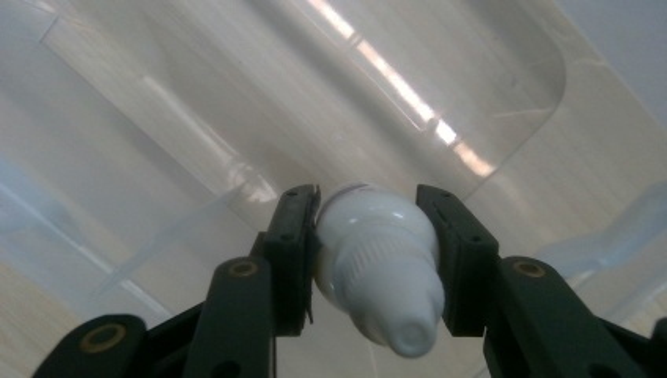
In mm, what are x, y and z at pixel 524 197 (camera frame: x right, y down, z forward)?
(106, 5, 188)

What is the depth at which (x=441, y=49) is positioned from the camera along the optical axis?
0.561ft

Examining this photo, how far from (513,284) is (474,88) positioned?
0.14 m

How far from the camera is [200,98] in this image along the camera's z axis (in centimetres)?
17.5

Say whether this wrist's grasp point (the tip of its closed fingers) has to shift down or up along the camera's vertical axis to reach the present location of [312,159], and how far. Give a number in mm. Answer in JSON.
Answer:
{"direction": "up", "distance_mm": 22}

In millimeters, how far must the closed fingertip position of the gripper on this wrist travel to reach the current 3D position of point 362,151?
74

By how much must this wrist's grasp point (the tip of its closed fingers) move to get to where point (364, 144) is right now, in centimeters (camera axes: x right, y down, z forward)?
(0.8, -3.0, 6.8)

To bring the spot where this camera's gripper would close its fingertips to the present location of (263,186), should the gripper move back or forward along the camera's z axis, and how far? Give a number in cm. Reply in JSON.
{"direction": "forward", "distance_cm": 7.2}

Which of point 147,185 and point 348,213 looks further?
point 147,185

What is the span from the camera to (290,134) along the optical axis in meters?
0.18

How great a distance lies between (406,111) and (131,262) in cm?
17.4

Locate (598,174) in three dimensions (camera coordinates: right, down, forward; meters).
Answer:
(0.146, -0.008, 0.186)

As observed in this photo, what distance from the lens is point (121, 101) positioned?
6.88 inches

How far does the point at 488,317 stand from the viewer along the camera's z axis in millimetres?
76

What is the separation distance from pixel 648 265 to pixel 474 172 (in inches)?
4.74

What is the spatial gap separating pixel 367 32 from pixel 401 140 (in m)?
0.06

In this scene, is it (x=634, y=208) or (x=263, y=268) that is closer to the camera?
(x=263, y=268)

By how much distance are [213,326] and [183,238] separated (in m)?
0.15

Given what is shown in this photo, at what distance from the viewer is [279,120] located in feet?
0.58

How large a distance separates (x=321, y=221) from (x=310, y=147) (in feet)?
0.30

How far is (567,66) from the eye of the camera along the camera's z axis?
174mm

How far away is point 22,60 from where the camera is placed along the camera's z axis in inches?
6.70

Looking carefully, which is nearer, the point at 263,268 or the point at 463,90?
the point at 263,268

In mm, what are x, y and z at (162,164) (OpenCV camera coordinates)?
(-91, -13, 182)

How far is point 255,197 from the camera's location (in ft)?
0.61
